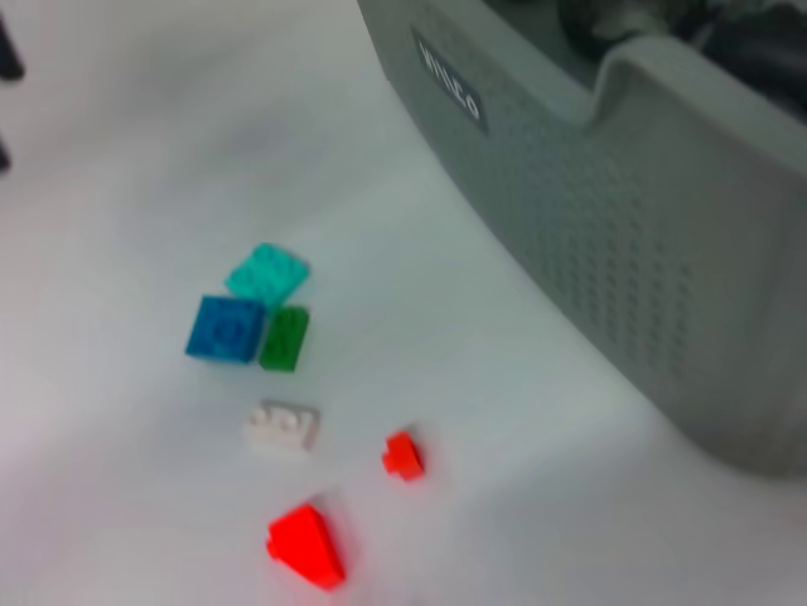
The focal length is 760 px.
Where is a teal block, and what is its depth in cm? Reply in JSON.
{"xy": [272, 272], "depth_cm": 38.5}
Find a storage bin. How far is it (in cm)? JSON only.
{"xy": [639, 182], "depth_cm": 19.4}
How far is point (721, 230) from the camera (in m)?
0.175
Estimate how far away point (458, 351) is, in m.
0.346
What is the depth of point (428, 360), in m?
0.347
